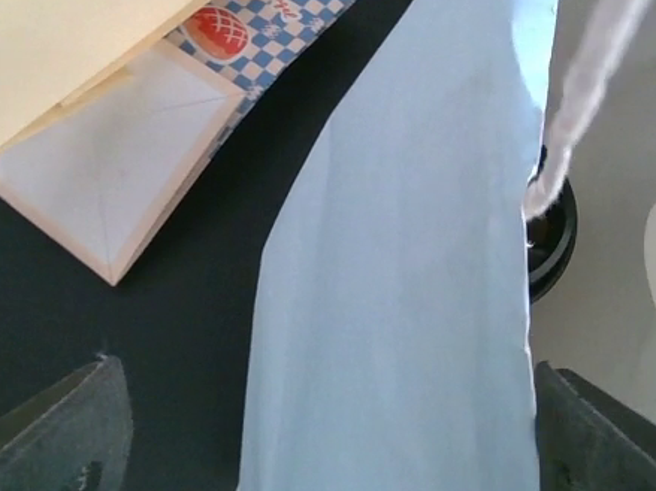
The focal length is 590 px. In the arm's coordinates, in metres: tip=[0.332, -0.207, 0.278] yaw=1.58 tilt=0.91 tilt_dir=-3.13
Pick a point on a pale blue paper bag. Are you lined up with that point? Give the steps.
Pale blue paper bag: at (389, 442)
Going straight down, the gripper lands at: (333, 462)
Error right in the image ≈ 0.012 m
Error up in the image ≈ -0.004 m
Image right, in the arm's axes = (cos(yaw), sin(yaw)) = (cos(1.58), sin(1.58)) = (-0.009, 1.000)
Image up, in the arm's axes = (-sin(yaw), cos(yaw)) = (-1.000, -0.009)
Move = error right · image right + error up · image up = 0.012 · (-0.009, 1.000) + (-0.004) · (-1.000, -0.009) = (0.004, 0.012) m
New position = tip + move = (0.332, -0.207) + (0.004, 0.012) = (0.336, -0.195) m
Length of the move = √(0.004² + 0.012²) = 0.013 m
Lined up (within 0.02 m)? 0.013 < 0.02, so yes
